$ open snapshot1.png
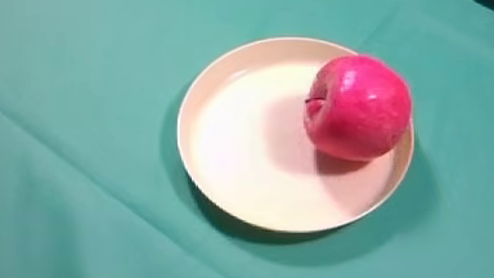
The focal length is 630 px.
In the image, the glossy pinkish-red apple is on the right.
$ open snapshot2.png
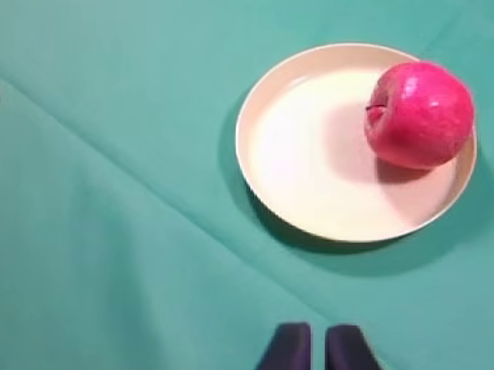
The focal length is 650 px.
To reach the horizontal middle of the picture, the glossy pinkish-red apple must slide left.
